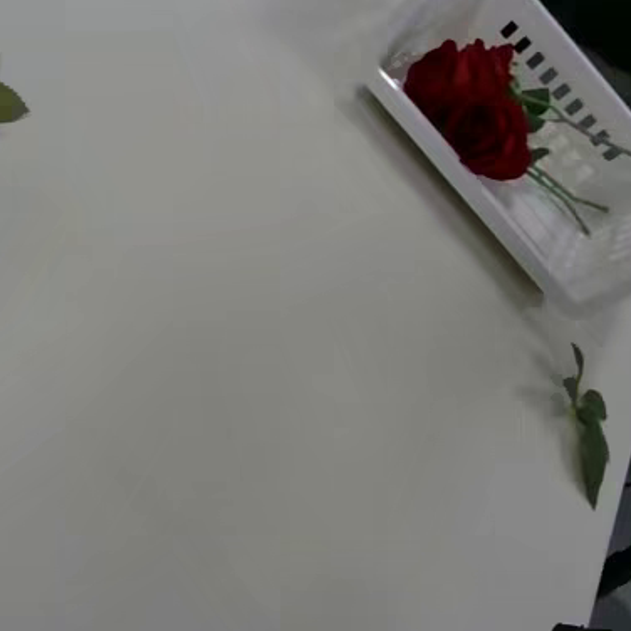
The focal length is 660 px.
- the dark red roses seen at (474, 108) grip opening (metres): 0.106
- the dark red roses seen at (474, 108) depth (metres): 0.671
